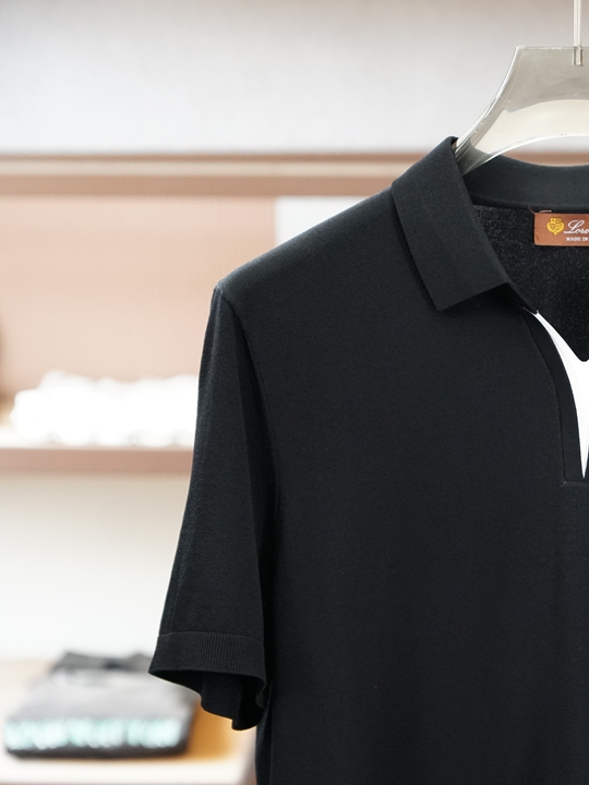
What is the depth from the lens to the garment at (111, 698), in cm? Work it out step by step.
Edge pixels: (9, 715), (193, 715)
Physical size parallel to the image plane ≈ 27.3 cm
Apparent size = 193 - 9 = 184 px
Focal length ≈ 2750 px
Distance from the camera = focal length × physical size / apparent size = 2750 × 27.3 / 184 = 408.0 cm
